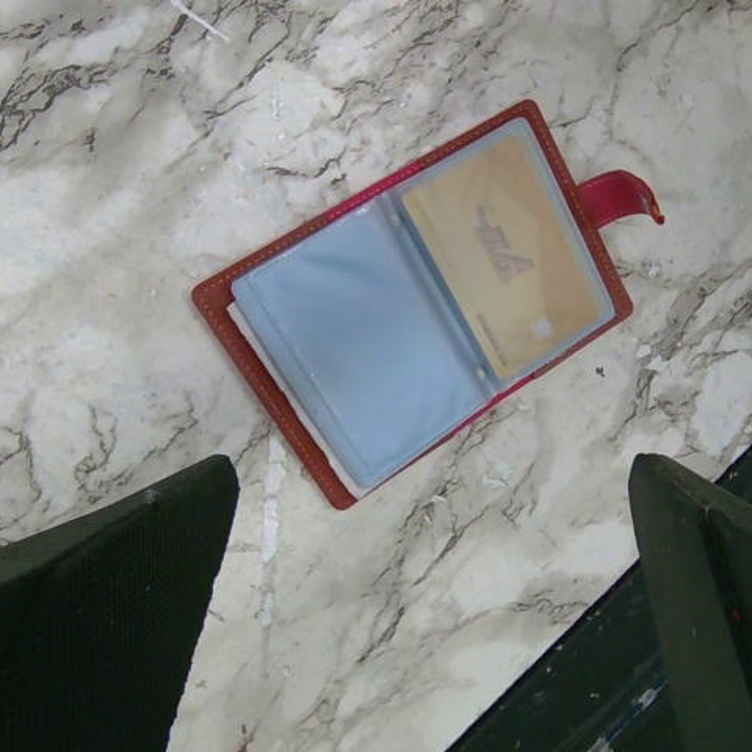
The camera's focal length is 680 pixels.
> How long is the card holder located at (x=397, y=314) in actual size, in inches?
6.8 inches
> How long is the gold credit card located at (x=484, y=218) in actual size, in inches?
3.4 inches
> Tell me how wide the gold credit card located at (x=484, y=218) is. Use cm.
5.6 centimetres
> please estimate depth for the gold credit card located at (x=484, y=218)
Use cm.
27.3 centimetres
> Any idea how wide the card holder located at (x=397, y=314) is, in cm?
10.0 centimetres
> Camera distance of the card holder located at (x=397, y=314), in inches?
10.4 inches
